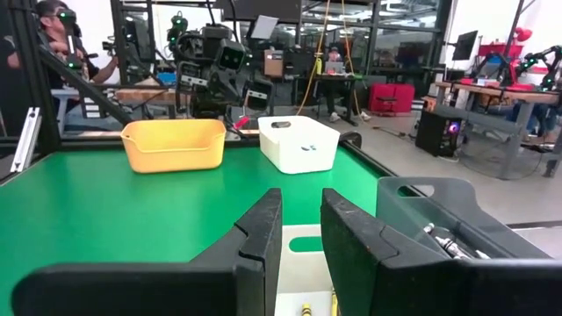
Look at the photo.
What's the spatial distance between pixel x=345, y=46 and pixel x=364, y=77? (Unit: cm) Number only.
65.6
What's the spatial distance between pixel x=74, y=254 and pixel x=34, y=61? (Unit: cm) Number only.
48.9
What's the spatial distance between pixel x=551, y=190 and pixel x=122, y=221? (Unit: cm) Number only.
344.4
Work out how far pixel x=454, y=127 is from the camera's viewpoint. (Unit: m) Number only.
3.212
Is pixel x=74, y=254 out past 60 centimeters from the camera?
No
